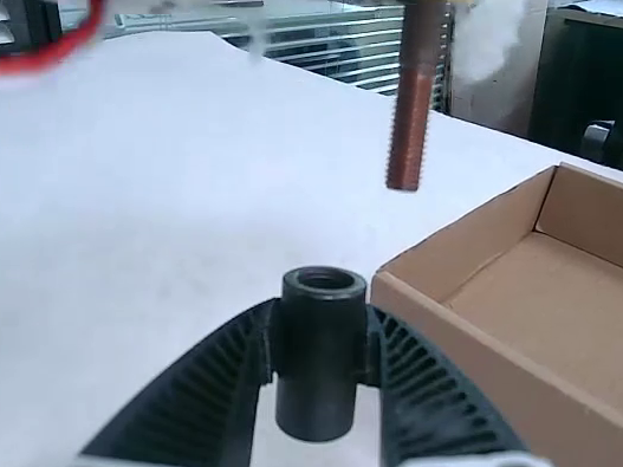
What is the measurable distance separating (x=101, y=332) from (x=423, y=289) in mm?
133

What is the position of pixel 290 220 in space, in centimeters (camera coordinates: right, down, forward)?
(-1.2, -0.7, 30.4)

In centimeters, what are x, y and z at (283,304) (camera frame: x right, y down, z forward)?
(-0.6, 1.6, 12.2)

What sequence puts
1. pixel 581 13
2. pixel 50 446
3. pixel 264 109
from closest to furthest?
pixel 50 446 → pixel 264 109 → pixel 581 13

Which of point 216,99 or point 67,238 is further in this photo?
point 216,99

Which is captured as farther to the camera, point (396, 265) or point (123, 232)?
point (123, 232)

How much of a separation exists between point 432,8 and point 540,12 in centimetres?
118.7

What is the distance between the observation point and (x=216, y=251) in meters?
0.274

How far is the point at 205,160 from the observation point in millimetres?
367

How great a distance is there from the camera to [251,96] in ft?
1.609

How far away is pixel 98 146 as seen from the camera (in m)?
0.376

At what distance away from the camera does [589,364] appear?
0.690 ft

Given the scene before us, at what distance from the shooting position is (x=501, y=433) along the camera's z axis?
0.085 meters

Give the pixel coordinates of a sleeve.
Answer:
(323, 356)

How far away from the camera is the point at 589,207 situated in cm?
26.5

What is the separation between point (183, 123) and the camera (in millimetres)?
422

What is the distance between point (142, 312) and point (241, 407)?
14.5 centimetres

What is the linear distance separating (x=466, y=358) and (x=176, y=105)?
14.49 inches
